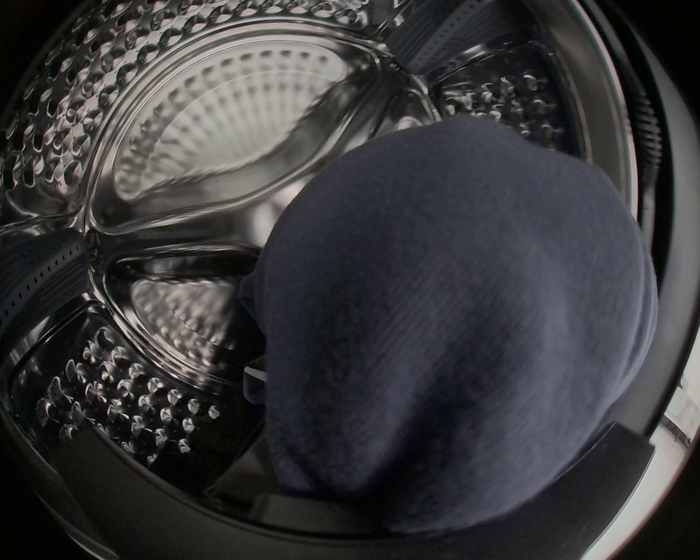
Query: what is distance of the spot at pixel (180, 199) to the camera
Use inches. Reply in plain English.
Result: I'd say 5.0 in.
